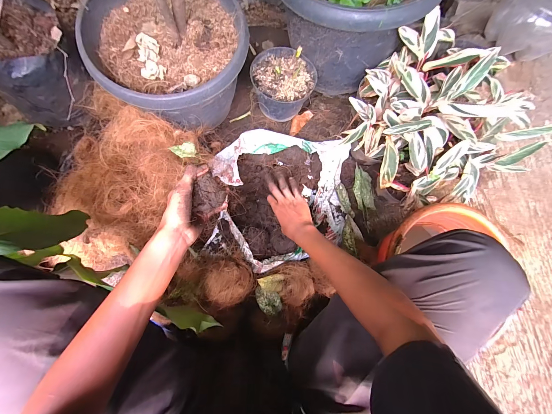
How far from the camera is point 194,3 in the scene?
0.558 metres

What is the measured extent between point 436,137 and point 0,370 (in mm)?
834

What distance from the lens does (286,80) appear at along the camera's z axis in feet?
2.118

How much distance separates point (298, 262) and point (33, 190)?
65.4 centimetres

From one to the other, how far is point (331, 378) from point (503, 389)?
1.991ft

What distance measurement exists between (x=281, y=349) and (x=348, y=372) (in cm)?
15.2

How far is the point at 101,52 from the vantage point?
508 mm

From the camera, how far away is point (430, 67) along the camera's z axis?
0.627 metres

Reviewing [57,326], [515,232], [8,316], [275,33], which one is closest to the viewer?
[8,316]

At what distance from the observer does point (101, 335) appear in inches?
10.94

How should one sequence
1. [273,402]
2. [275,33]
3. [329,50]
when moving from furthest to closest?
[275,33]
[329,50]
[273,402]

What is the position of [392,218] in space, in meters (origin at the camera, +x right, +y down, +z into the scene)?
(0.336, 0.033, 0.695)

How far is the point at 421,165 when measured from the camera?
1.875 feet

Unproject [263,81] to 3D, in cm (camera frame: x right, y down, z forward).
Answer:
(-3.2, -33.3, 64.1)

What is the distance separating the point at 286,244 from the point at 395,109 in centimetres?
41.0

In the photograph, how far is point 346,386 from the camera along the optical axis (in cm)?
35.8

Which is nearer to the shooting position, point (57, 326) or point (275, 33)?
point (57, 326)

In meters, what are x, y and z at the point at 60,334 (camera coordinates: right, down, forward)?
(-0.267, 0.158, 0.299)

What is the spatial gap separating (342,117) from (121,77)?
579 mm

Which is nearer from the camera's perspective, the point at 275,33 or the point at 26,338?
the point at 26,338

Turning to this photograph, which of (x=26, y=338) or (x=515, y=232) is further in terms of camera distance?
(x=515, y=232)

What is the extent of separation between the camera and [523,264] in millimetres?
712

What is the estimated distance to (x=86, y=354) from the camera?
0.869ft
